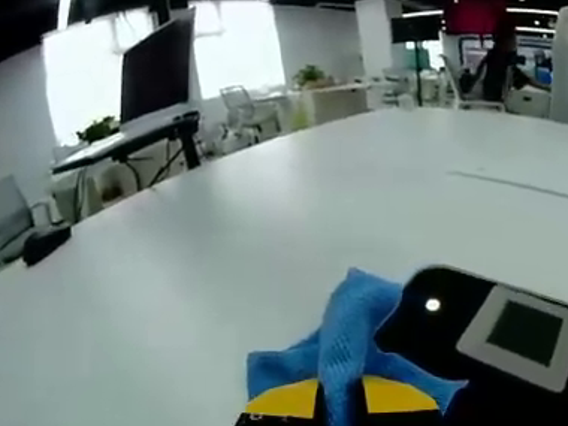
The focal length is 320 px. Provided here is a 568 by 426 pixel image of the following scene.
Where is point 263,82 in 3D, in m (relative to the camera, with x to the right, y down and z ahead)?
(-0.398, -2.279, 5.208)

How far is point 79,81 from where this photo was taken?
3.329 metres

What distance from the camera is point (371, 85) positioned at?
349.8cm

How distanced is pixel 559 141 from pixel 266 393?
677 mm

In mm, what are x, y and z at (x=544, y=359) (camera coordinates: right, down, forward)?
(120, 67, 97)

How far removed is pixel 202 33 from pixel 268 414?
5.417 meters

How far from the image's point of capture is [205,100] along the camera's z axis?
4710mm

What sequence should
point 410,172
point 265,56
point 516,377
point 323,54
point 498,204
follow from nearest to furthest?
point 516,377 → point 498,204 → point 410,172 → point 265,56 → point 323,54

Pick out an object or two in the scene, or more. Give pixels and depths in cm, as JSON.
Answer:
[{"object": "blue cleaning cloth", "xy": [343, 368], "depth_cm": 9.8}, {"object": "white worktop", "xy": [156, 308], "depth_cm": 21.3}]

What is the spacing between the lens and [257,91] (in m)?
5.186

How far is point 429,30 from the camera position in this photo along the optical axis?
2.889m

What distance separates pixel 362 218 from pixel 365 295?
161 millimetres

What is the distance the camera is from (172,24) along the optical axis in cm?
62.1

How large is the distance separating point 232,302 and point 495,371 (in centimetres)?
16.3

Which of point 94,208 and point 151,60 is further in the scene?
point 94,208

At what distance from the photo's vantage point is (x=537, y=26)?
4.125 metres

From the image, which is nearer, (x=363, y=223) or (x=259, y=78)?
(x=363, y=223)

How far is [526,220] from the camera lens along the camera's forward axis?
8.52 inches
